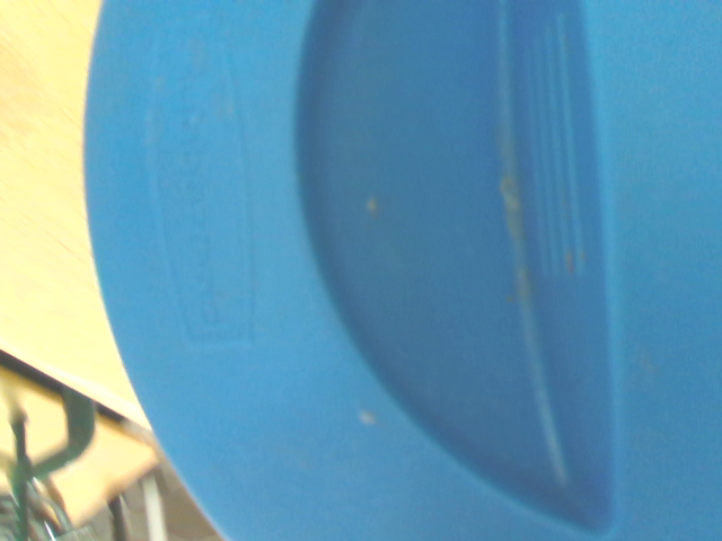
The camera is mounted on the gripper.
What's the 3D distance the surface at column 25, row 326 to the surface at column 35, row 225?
About 71 mm, straight-line.
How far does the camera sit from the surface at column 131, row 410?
Estimated at 454 mm.
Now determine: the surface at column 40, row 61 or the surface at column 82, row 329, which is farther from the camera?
It's the surface at column 82, row 329.
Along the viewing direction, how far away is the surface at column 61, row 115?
I'd say 338 mm.
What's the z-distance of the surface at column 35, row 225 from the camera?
372 mm, roughly.
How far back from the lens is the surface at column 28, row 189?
Approximately 358 mm.
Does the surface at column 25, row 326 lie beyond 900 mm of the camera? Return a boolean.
False
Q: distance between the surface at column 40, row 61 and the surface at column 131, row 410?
Just about 234 mm.
